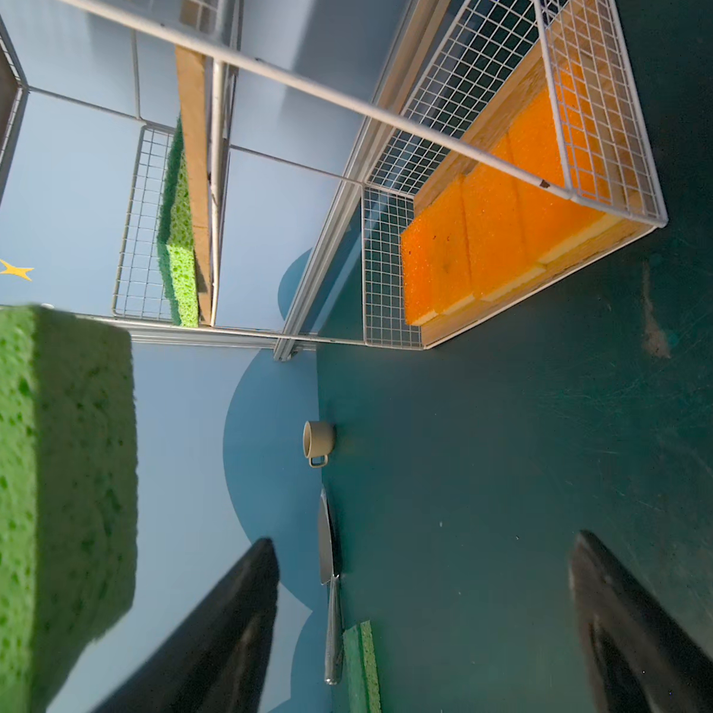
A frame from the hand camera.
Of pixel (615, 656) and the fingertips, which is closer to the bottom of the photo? pixel (615, 656)
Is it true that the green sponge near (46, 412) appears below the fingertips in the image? no
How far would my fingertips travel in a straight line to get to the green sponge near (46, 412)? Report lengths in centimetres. 13.0 cm
